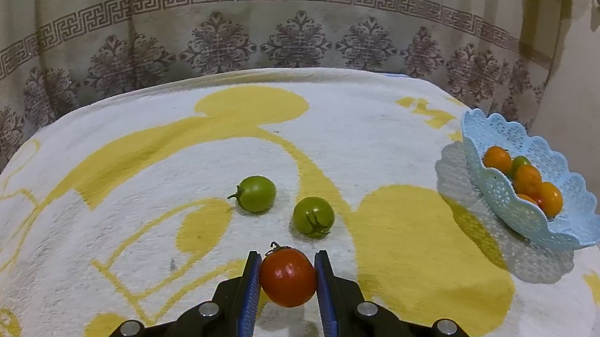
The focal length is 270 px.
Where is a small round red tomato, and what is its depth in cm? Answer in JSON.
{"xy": [286, 273], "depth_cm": 10.9}
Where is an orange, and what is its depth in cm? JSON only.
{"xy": [496, 157], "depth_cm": 22.6}
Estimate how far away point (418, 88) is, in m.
0.396
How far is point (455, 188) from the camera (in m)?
0.229
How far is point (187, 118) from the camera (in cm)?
29.7
